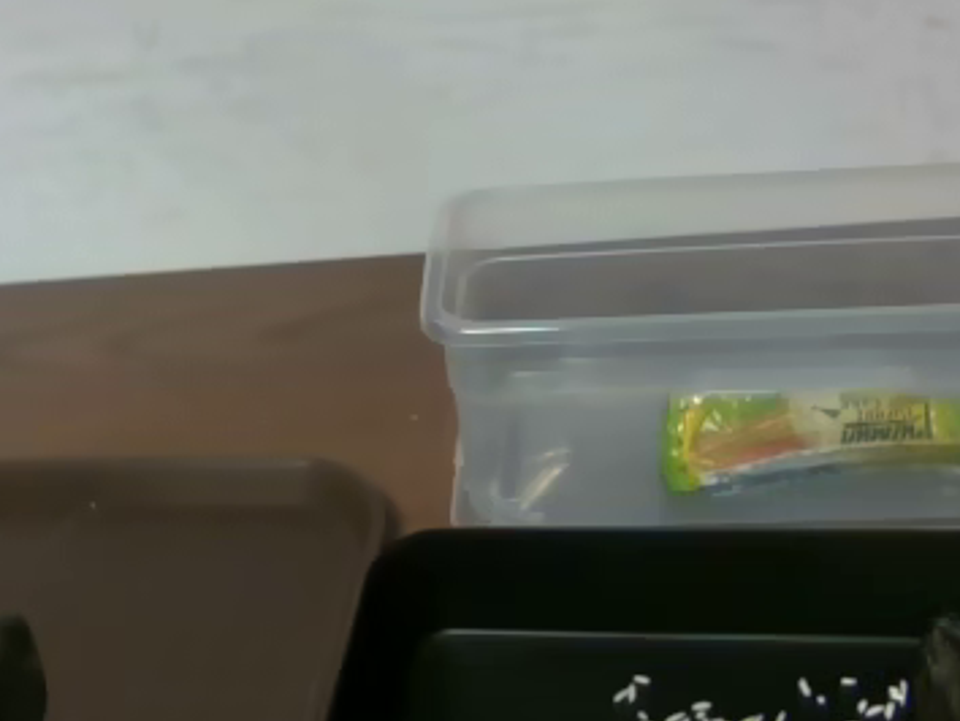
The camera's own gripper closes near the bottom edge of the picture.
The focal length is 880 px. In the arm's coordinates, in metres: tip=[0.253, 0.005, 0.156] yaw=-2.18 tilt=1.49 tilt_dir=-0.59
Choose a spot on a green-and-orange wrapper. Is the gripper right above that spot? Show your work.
Green-and-orange wrapper: pixel (825, 435)
Spot straight below the gripper: below the image
Offset right in the image ≈ 0.123 m
Offset up in the image ≈ 0.224 m
Image right, in the arm's axes = (cos(yaw), sin(yaw)) = (cos(-2.18), sin(-2.18)) = (-0.572, -0.820)
Image up, in the arm's axes = (-sin(yaw), cos(yaw)) = (0.820, -0.572)
Move = offset right * image right + offset up * image up = 0.123 * (-0.572, -0.820) + 0.224 * (0.820, -0.572) = (0.113, -0.229) m
Target = tip + move = (0.253, 0.005) + (0.113, -0.229) = (0.366, -0.224) m
Distance to move = sqrt(0.113^2 + (-0.229)^2) = 0.255 m
Lined up (within 0.02 m)? 0.255 >= 0.02, so no
